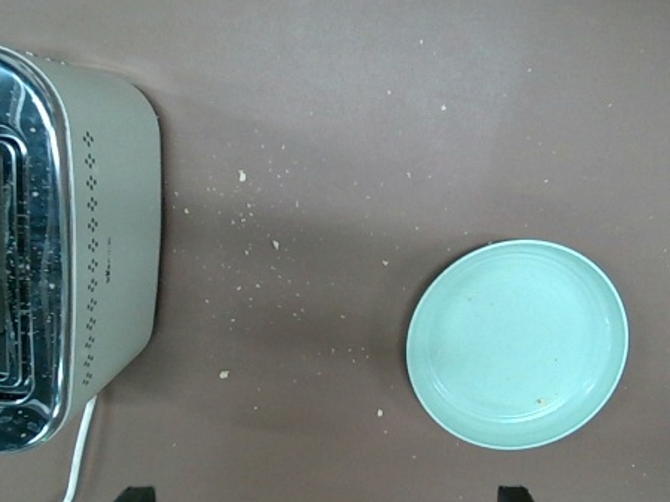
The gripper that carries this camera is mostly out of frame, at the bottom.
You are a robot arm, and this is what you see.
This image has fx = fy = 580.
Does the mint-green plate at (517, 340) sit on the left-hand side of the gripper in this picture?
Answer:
No
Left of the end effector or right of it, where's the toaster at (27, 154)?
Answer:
Left
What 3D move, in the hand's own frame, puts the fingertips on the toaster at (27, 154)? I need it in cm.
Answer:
17.5 cm left, then 11.8 cm up, then 16.0 cm forward
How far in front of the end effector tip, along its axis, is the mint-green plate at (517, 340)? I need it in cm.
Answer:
36.4 cm
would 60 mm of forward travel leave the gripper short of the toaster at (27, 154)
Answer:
Yes
